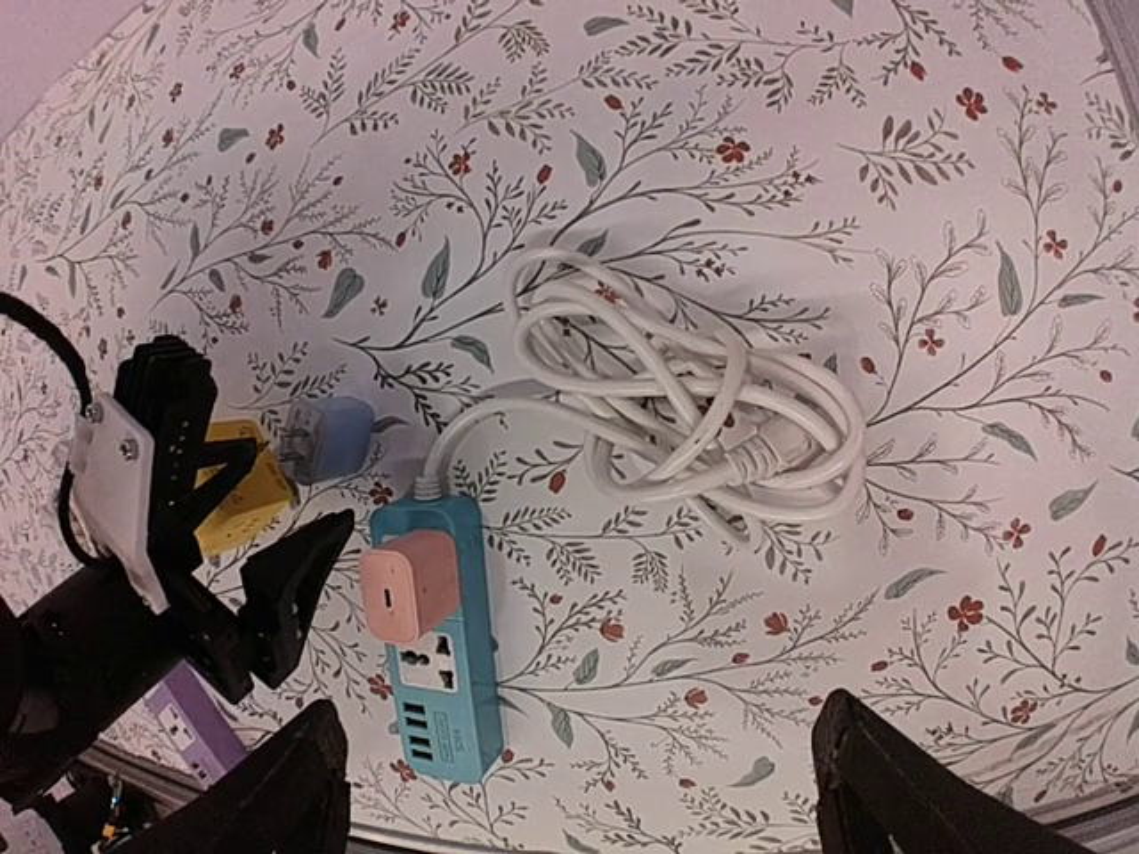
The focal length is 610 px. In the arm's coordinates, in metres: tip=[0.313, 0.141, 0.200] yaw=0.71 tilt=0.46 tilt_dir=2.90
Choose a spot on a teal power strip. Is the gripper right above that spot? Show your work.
Teal power strip: at (445, 680)
Going straight down, the gripper lands at: (690, 509)
Gap right in the image ≈ -0.118 m
Gap up in the image ≈ -0.088 m
Image right, in the arm's axes = (cos(yaw), sin(yaw)) = (cos(0.71), sin(0.71)) = (0.758, 0.652)
Image up, in the arm's axes = (-sin(yaw), cos(yaw)) = (-0.652, 0.758)
Move = gap right * image right + gap up * image up = -0.118 * (0.758, 0.652) + (-0.088) * (-0.652, 0.758) = (-0.032, -0.144) m
New position = tip + move = (0.313, 0.141) + (-0.032, -0.144) = (0.281, -0.003) m
Distance to move = sqrt((-0.032)^2 + (-0.144)^2) = 0.148 m
Lined up (within 0.02 m)? 0.148 >= 0.02, so no
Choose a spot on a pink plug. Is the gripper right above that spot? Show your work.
Pink plug: at (410, 577)
Going straight down, the gripper lands at: (690, 509)
Gap right in the image ≈ -0.106 m
Gap up in the image ≈ -0.018 m
Image right, in the arm's axes = (cos(yaw), sin(yaw)) = (cos(0.71), sin(0.71)) = (0.758, 0.652)
Image up, in the arm's axes = (-sin(yaw), cos(yaw)) = (-0.652, 0.758)
Move = gap right * image right + gap up * image up = -0.106 * (0.758, 0.652) + (-0.018) * (-0.652, 0.758) = (-0.069, -0.083) m
New position = tip + move = (0.313, 0.141) + (-0.069, -0.083) = (0.244, 0.058) m
Distance to move = sqrt((-0.069)^2 + (-0.083)^2) = 0.108 m
Lined up (within 0.02 m)? 0.108 >= 0.02, so no
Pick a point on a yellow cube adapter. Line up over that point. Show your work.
Yellow cube adapter: at (246, 511)
Going straight down, the gripper lands at: (690, 509)
Gap right in the image ≈ -0.230 m
Gap up in the image ≈ -0.004 m
Image right, in the arm's axes = (cos(yaw), sin(yaw)) = (cos(0.71), sin(0.71)) = (0.758, 0.652)
Image up, in the arm's axes = (-sin(yaw), cos(yaw)) = (-0.652, 0.758)
Move = gap right * image right + gap up * image up = -0.230 * (0.758, 0.652) + (-0.004) * (-0.652, 0.758) = (-0.172, -0.153) m
New position = tip + move = (0.313, 0.141) + (-0.172, -0.153) = (0.141, -0.012) m
Distance to move = sqrt((-0.172)^2 + (-0.153)^2) = 0.230 m
Already lined up (within 0.02 m)? 0.230 >= 0.02, so no
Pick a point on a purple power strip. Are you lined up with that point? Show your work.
Purple power strip: at (180, 701)
Going straight down, the gripper lands at: (690, 509)
Gap right in the image ≈ -0.362 m
Gap up in the image ≈ -0.168 m
Image right, in the arm's axes = (cos(yaw), sin(yaw)) = (cos(0.71), sin(0.71)) = (0.758, 0.652)
Image up, in the arm's axes = (-sin(yaw), cos(yaw)) = (-0.652, 0.758)
Move = gap right * image right + gap up * image up = -0.362 * (0.758, 0.652) + (-0.168) * (-0.652, 0.758) = (-0.165, -0.363) m
New position = tip + move = (0.313, 0.141) + (-0.165, -0.363) = (0.148, -0.222) m
Distance to move = sqrt((-0.165)^2 + (-0.363)^2) = 0.399 m
Lined up (within 0.02 m)? 0.399 >= 0.02, so no
